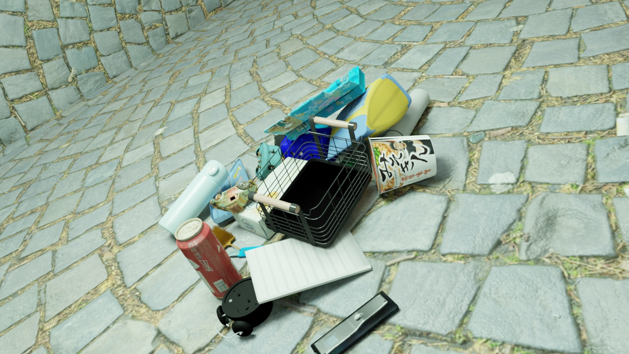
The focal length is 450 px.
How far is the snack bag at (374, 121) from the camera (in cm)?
103.9
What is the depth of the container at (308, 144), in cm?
113.1
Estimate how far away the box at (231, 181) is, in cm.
114.5
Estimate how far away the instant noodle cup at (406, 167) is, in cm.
94.0
